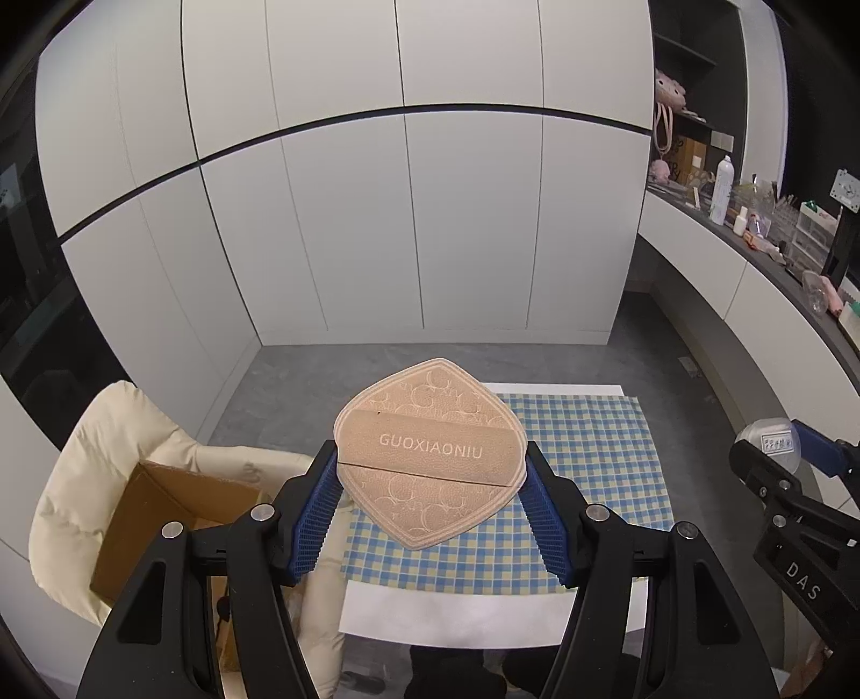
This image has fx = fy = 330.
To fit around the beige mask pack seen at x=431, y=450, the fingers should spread 60mm.
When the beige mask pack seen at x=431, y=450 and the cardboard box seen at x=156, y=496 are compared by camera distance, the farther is the cardboard box.
